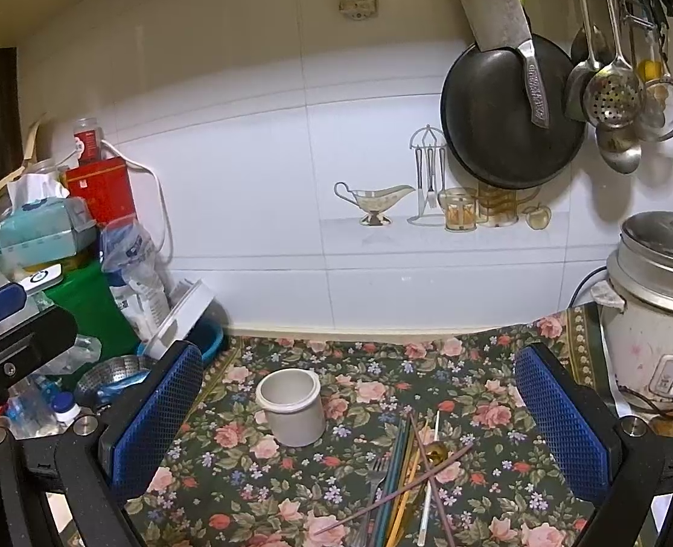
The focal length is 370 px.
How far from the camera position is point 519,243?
58.8 cm

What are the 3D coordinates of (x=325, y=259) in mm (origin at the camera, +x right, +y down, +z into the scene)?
(-20, -26, 681)

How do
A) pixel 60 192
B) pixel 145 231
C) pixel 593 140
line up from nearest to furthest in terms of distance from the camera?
1. pixel 593 140
2. pixel 60 192
3. pixel 145 231

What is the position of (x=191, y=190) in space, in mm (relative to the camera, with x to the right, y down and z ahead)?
(-287, -158, 683)

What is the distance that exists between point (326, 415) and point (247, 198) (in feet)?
1.330

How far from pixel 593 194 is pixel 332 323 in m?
0.548

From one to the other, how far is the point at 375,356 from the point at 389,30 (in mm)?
577

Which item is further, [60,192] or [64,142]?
[64,142]

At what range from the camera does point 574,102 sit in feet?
1.336

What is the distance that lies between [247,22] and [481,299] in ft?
2.141

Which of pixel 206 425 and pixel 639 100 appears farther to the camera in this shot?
pixel 206 425

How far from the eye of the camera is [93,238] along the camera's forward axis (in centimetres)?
63.7

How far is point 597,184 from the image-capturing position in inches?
20.12

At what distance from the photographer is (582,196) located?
0.527 m

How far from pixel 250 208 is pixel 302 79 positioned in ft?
0.827

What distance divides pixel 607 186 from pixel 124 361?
0.942 m

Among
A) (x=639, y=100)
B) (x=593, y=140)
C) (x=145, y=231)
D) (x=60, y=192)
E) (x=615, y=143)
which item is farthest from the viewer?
(x=145, y=231)

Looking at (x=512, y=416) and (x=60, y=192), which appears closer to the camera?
(x=512, y=416)

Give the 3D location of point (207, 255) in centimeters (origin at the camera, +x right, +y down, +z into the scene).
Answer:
(-26.5, -3.5, 73.6)

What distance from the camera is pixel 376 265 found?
66.4 cm

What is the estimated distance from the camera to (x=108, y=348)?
2.016 feet

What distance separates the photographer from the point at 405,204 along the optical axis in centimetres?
60.7

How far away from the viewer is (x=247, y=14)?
51.9cm
